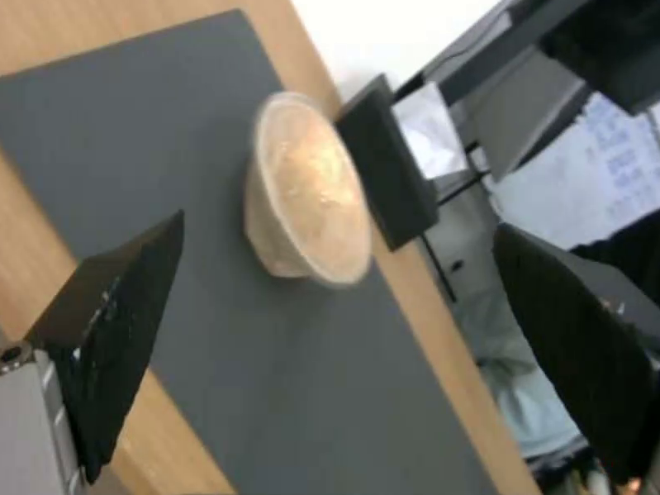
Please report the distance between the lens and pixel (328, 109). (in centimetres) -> 70.7 centimetres
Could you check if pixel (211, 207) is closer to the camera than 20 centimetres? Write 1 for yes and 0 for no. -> 0
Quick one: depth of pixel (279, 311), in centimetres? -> 37.8 centimetres
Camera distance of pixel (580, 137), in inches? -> 97.2 inches
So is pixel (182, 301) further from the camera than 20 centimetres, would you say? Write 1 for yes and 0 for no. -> 1
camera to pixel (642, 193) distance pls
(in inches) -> 97.0 inches
